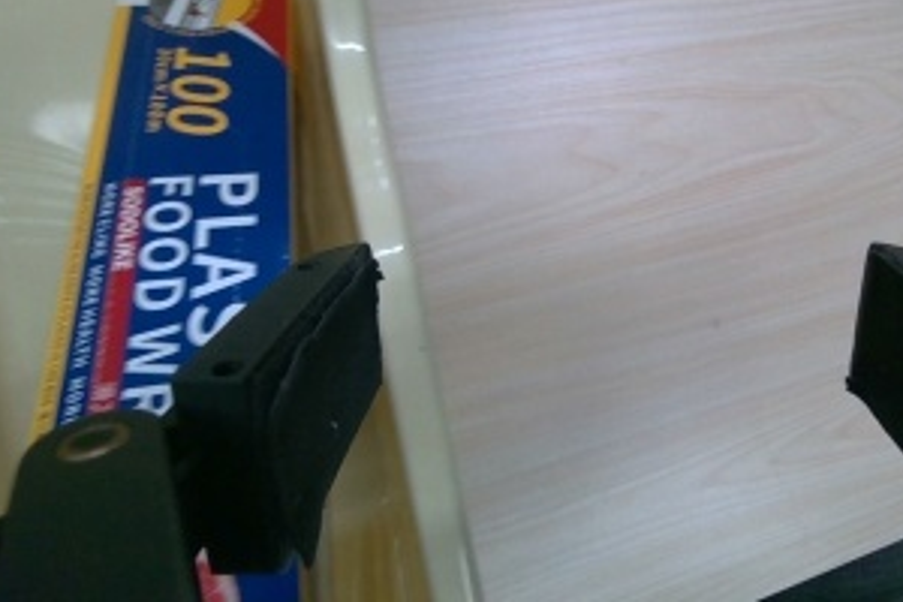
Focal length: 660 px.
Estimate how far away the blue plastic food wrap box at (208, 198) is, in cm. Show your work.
True size ~ 5.2 cm
Opposite edges: (84, 174), (291, 215)
Apparent size = sqrt((291 - 84)**2 + (215 - 174)**2) = 211 px
Depth = focal length * true size / apparent size = 660 * 5.2 / 211 = 16.3 cm
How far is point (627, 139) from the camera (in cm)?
32.0
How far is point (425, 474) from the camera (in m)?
0.138
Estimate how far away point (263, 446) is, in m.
0.067
